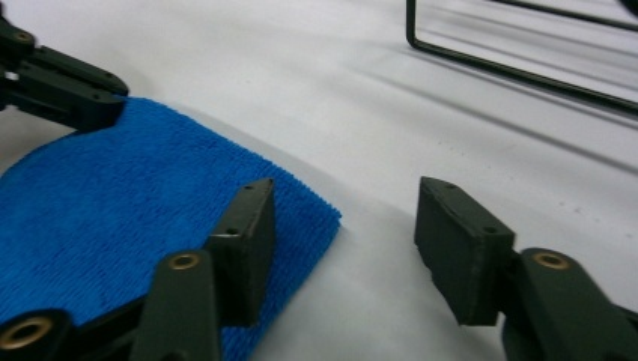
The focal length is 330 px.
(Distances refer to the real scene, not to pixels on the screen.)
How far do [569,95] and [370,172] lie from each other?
0.288 feet

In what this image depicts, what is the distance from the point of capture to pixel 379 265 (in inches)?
4.57

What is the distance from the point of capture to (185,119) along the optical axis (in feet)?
0.508

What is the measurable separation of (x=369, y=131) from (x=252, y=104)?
0.063 meters

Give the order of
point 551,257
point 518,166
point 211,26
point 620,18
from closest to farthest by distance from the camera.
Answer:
point 551,257, point 518,166, point 620,18, point 211,26

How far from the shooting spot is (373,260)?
11.7 centimetres

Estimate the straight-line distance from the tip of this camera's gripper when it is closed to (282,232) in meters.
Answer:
0.025

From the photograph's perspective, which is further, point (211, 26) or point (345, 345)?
point (211, 26)

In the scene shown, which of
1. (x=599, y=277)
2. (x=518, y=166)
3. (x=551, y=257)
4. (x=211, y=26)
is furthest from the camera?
(x=211, y=26)

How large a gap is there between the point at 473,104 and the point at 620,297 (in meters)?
0.084

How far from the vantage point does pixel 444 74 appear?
15.1 cm

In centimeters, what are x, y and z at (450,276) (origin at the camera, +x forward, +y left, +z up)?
(7.8, -3.2, -2.3)

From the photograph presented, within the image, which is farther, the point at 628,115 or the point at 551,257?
the point at 628,115

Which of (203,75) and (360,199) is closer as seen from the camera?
(360,199)

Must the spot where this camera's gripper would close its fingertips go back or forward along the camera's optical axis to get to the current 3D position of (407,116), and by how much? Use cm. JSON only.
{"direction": "forward", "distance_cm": 3.2}

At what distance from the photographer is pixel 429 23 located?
16.9 cm

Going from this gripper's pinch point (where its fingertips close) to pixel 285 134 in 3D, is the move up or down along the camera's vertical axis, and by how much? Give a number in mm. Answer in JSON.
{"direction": "up", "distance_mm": 28}

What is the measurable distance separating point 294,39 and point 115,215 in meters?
0.128

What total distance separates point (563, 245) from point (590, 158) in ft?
0.122

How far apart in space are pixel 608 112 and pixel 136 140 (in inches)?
7.91

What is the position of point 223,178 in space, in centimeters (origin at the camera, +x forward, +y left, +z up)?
(12.3, 3.6, 0.1)

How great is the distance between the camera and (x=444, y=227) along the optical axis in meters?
0.080

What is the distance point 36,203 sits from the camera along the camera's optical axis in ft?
0.458

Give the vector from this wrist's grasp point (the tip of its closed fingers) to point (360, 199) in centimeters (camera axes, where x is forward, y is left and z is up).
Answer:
(1.7, -0.8, -0.1)

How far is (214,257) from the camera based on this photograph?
68mm

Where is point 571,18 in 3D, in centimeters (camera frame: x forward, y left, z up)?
(15.3, -11.9, 7.6)

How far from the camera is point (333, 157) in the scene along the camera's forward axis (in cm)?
14.2
